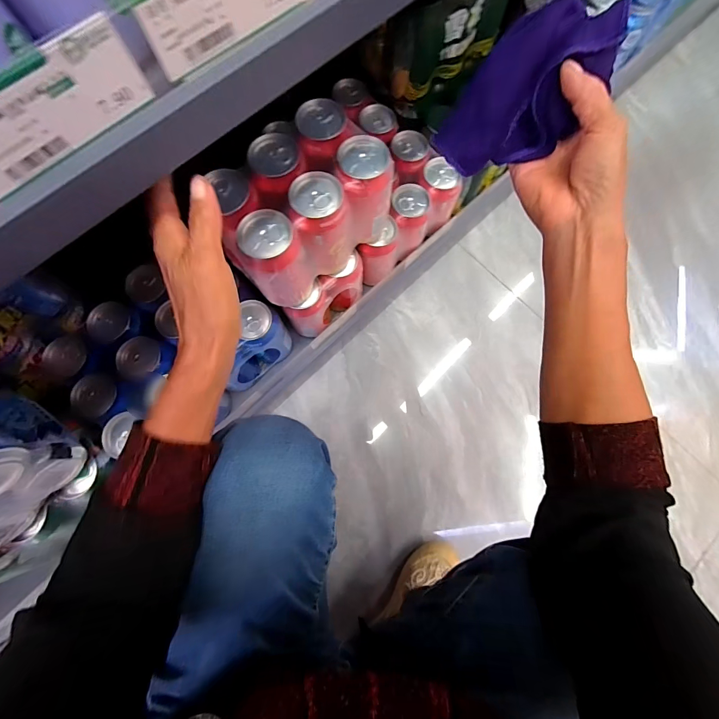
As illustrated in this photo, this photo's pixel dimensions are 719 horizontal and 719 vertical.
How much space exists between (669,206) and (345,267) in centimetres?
79.5

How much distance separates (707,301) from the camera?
707 mm

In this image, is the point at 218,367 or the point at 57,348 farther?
the point at 57,348

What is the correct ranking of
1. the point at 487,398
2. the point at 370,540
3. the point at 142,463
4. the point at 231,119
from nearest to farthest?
the point at 231,119 < the point at 142,463 < the point at 370,540 < the point at 487,398

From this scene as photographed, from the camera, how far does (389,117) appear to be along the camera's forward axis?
50.4cm

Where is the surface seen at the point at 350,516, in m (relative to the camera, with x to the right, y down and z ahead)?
(-0.016, 0.285, 0.607)

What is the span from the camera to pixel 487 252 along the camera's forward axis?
0.74 meters

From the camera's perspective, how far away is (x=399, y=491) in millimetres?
620

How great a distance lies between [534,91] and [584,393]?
0.24m

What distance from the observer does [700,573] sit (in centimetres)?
60.9

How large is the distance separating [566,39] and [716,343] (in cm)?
75.8

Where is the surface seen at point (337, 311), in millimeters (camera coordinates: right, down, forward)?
(-36, -78, 543)

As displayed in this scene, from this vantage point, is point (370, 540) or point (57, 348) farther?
point (370, 540)

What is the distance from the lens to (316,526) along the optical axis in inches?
11.21

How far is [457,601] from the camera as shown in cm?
29.9

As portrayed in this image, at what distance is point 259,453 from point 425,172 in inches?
17.29

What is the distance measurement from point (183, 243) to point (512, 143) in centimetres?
27.6

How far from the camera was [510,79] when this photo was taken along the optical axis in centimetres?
25.3

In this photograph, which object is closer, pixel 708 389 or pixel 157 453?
pixel 157 453

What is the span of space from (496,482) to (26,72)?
28.42 inches

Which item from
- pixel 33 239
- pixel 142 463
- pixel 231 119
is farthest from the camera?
pixel 142 463

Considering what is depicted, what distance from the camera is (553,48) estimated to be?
24.1 centimetres

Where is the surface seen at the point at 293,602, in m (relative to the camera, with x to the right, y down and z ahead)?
(-0.060, 0.221, 0.304)
